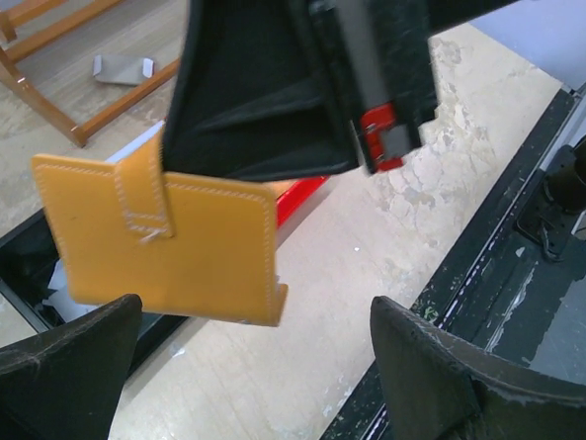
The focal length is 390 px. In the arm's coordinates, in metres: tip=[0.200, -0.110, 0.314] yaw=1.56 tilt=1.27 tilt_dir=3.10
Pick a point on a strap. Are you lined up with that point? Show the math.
Strap: pixel (139, 183)
Going straight down, the gripper lands at: (253, 321)
Error right in the picture ≈ -0.045 m
Error up in the picture ≈ 0.041 m
Picture right, in the arm's axes = (cos(yaw), sin(yaw)) = (cos(1.56), sin(1.56)) = (0.011, 1.000)
Picture up, in the arm's axes = (-sin(yaw), cos(yaw)) = (-1.000, 0.011)
Move = error right * picture right + error up * picture up = -0.045 * (0.011, 1.000) + 0.041 * (-1.000, 0.011) = (-0.041, -0.045) m
New position = tip + move = (0.200, -0.110) + (-0.041, -0.045) = (0.159, -0.155) m
Distance to move = sqrt((-0.041)^2 + (-0.045)^2) = 0.061 m
Lined up (within 0.02 m)? 0.061 >= 0.02, so no
